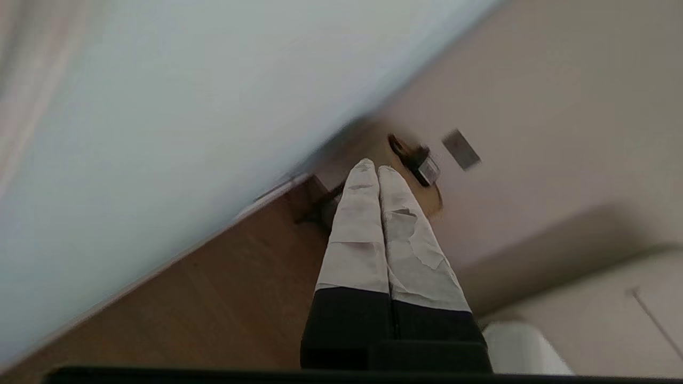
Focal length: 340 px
(1) Give an estimate of the distance between the surface at [121, 350] and the surface at [183, 316]. Give it in meters. Tell me briefly.
Solution: approx 0.196 meters
(2) Check whether the distance from the camera to the surface at [121, 350] exceeds 0.6 meters. (Y/N)
Solution: Y
(3) What's the distance to the surface at [153, 356] from the camera position? Give it in meters. Tell me briefly.
Solution: Close to 1.004 meters.
(4) Tell me the distance from the viewpoint to the surface at [164, 351]. Give it in meters. Answer in a sentence.
Solution: The camera is 1.025 meters from the surface at [164, 351].
(5) Depth reading at the surface at [184, 319]? Give it in meters. Answer in a sentence.
Solution: The depth is 1.119 meters.
(6) Roughly how far is the surface at [184, 319] from the surface at [164, 351] in the actual scene? Give it in meters. Tell me briefly.
Solution: Just about 0.114 meters.
(7) Depth to the surface at [145, 337], please. Give it in meters. Tell me briefly.
Solution: Close to 1.014 meters.
